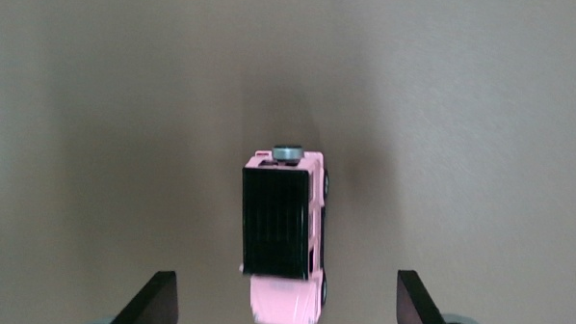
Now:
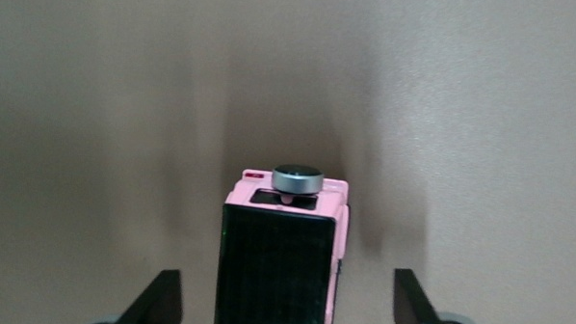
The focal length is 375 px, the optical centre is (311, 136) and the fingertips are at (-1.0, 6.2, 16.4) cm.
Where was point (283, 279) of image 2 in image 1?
[281, 209]
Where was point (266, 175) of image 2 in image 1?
[269, 153]
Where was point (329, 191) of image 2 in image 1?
[308, 158]
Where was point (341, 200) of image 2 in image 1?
[316, 162]
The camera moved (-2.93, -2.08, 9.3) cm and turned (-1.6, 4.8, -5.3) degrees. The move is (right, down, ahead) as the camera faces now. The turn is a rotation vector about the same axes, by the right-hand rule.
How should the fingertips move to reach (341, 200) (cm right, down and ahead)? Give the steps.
Same point in image 1: (316, 162)
Lens distortion: small
Without the rotation = (316, 162) rotated by (1.6, -4.8, 5.3) degrees = (283, 150)
Shift in x = 283 - 341 = -58 px
Pixels from centre = 283 - 311 = -28 px
Depth = (focal length * move right - pixels from centre * move ahead) / shift = (375 * (-2.93) - (-28) * 9.3) / (-58) = (-1098.75 - (-260.4)) / (-58) = -838.35 / (-58) = 14.5 cm
Right of the camera = (x - centre x) * depth / focal length = (341 - 311) * 14.5 / 375 = 1.2 cm
Down from the camera = (y - centre y) * depth / focal length = (200 - 136) * 14.5 / 375 = 2.5 cm
Offset = (right, down, depth) - fingertips = (1.2, 2.5, 14.5) - (-1.0, 6.2, 16.4) = (2.2, -3.7, -1.9) cm
Would closing now pinch that exact spot? no
